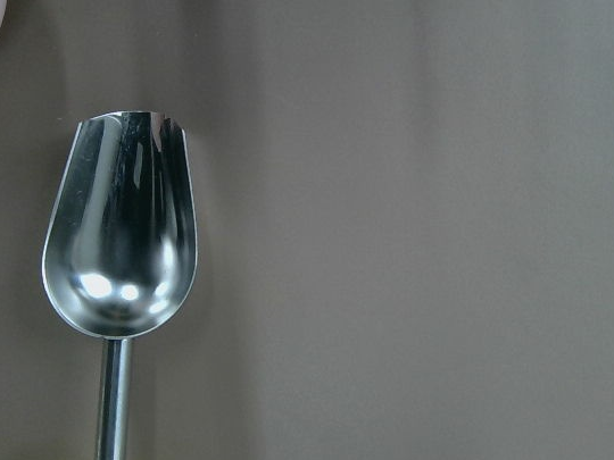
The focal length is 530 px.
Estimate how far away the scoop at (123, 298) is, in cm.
33.7
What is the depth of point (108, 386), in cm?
33.6
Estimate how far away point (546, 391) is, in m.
0.37
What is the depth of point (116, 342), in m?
0.34
